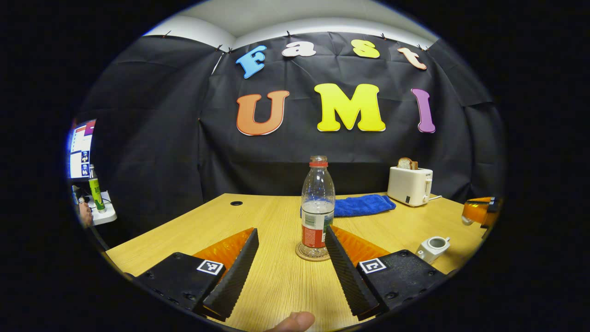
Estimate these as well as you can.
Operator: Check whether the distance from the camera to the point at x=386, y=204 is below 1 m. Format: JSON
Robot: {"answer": true}
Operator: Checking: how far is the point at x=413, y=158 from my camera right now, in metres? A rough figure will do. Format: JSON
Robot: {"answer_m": 0.55}
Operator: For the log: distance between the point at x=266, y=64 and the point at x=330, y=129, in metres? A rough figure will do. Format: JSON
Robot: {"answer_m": 0.65}
